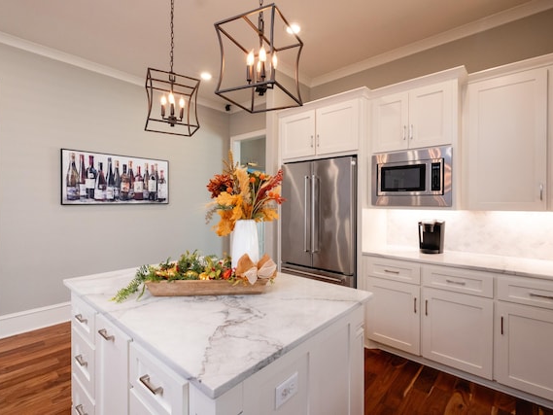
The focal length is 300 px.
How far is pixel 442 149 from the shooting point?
7.84 feet

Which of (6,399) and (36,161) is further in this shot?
(36,161)

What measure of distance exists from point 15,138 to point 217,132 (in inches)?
98.6

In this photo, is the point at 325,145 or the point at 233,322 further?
the point at 325,145

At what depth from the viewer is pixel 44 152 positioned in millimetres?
3179

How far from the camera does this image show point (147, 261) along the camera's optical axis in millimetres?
3991

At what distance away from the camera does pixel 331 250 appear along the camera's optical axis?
112 inches

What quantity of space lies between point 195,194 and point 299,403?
382cm

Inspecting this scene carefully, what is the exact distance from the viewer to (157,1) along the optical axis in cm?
239

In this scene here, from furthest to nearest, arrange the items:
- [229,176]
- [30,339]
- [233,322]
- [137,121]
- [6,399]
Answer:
[137,121] > [30,339] > [6,399] > [229,176] > [233,322]

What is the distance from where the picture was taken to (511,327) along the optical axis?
2.01m

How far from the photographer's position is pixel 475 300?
2153 mm

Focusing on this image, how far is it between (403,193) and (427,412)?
162 cm

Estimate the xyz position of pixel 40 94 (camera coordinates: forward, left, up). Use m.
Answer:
(3.15, 2.46, 1.18)

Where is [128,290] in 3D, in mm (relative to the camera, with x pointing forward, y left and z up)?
(1405, 691, -388)

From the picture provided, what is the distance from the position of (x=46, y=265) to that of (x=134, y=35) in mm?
2545

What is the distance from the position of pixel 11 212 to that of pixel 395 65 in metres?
4.20

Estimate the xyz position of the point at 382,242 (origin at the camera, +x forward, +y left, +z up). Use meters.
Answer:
(3.10, -1.12, -0.37)

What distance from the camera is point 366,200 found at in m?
2.78

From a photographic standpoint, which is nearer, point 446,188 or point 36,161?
point 446,188

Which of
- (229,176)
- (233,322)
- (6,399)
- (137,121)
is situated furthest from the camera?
(137,121)

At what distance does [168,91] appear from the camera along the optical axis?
1.77m

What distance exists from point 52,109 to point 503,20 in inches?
174
